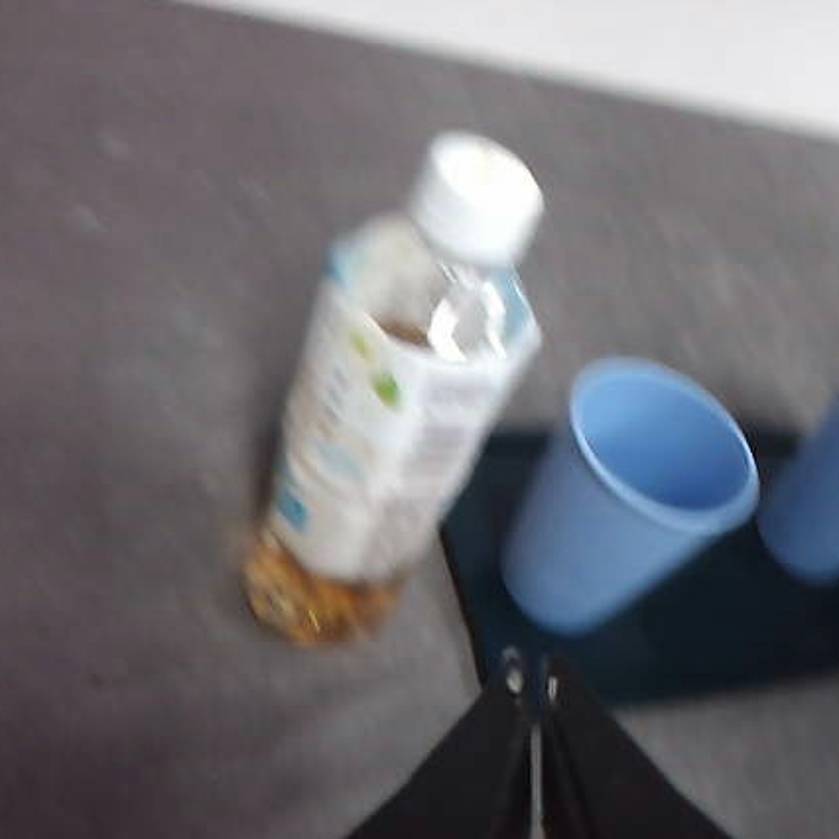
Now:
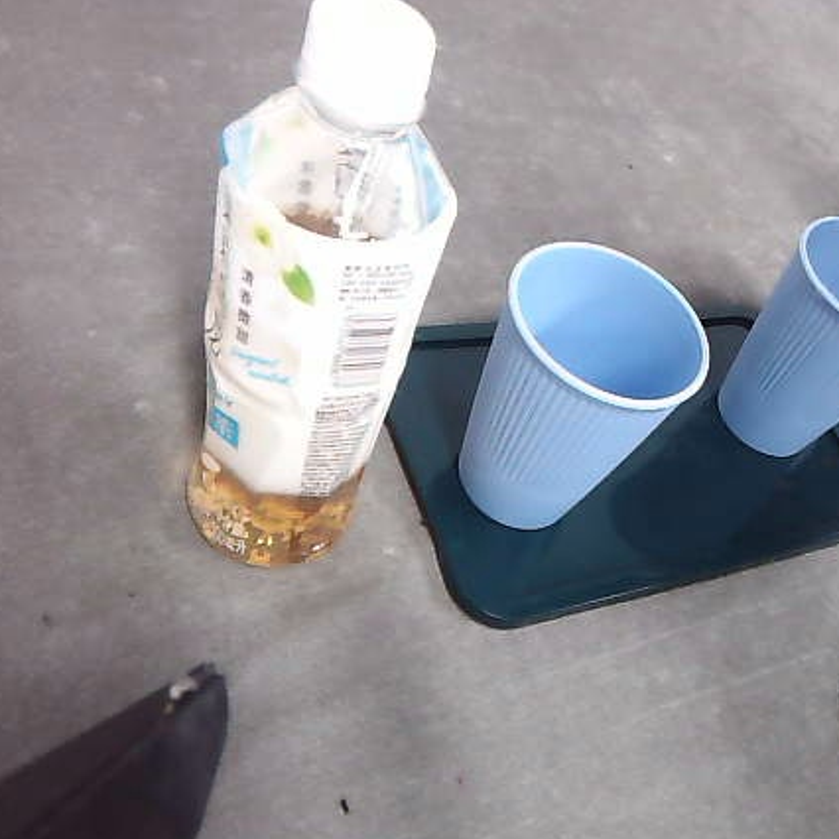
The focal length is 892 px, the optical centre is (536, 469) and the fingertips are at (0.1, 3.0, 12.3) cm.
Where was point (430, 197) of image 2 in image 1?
[513, 323]
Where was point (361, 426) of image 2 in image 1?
[422, 523]
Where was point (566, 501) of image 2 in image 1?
[604, 608]
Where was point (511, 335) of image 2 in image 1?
[568, 445]
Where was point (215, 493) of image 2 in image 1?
[271, 572]
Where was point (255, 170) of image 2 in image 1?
[360, 287]
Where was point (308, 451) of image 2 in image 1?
[369, 543]
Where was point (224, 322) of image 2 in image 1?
[308, 417]
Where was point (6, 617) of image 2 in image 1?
[57, 674]
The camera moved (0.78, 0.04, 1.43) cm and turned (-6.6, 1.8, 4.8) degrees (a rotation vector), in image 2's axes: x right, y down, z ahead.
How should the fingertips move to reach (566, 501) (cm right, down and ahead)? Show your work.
Match in image 1: (604, 608)
Lens distortion: small
Corrected for the turn = (604, 608) rotated by (6.6, -1.8, -4.8) degrees = (582, 499)
Shift in x = 582 − 566 = 16 px
Pixels from centre = 582 − 536 = 46 px
Depth = (focal length × move right − pixels from centre × move ahead) ÷ shift = (892 × 0.78 − 46 × 1.43) ÷ 16 = (695.76 − 65.78) ÷ 16 = 629.98 ÷ 16 = 39.4 cm
Right of the camera = (x − centre x) × depth ÷ focal length = (566 − 536) × 39.4 ÷ 892 = 1.3 cm
Down from the camera = (y − centre y) × depth ÷ focal length = (501 − 469) × 39.4 ÷ 892 = 1.4 cm
Offset = (right, down, depth) − fingertips = (1.3, 1.4, 39.4) − (0.1, 3.0, 12.3) = (1.2, -1.6, 27.1) cm
Would closing now pinch that exact spot? no
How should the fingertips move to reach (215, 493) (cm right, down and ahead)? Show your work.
Match in image 1: (271, 572)
Lens distortion: small
Corrected for the turn = (271, 572) rotated by (6.6, -1.8, -4.8) degrees = (248, 492)
Shift in x = 248 − 215 = 33 px
Pixels from centre = 248 − 536 = -288 px
Depth = (focal length × move right − pixels from centre × move ahead) ÷ shift = (892 × 0.78 − (-288) × 1.43) ÷ 33 = (695.76 − (-411.84)) ÷ 33 = 1107.6 ÷ 33 = 33.6 cm
Right of the camera = (x − centre x) × depth ÷ focal length = (215 − 536) × 33.6 ÷ 892 = -12.1 cm
Down from the camera = (y − centre y) × depth ÷ focal length = (493 − 469) × 33.6 ÷ 892 = 0.9 cm
Offset = (right, down, depth) − fingertips = (-12.1, 0.9, 33.6) − (0.1, 3.0, 12.3) = (-12.2, -2.1, 21.3) cm
Would closing now pinch that exact spot? no
